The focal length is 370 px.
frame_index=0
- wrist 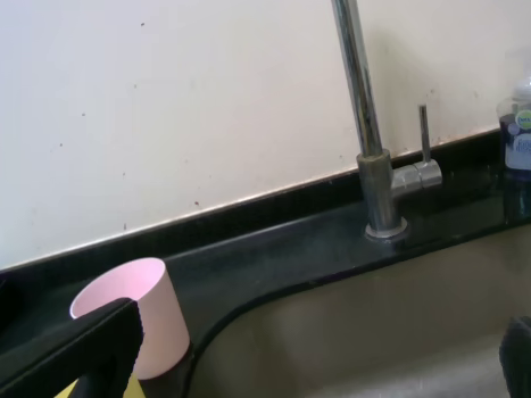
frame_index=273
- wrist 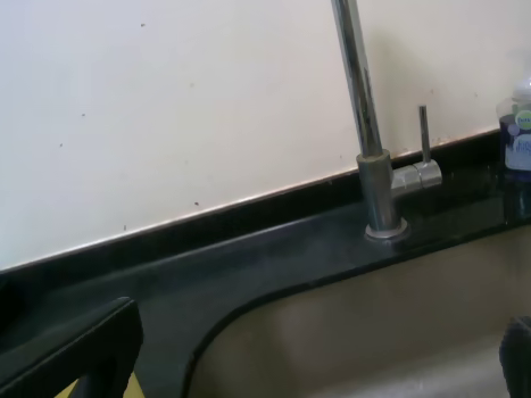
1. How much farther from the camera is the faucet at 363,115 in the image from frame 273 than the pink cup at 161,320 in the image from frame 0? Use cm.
8 cm
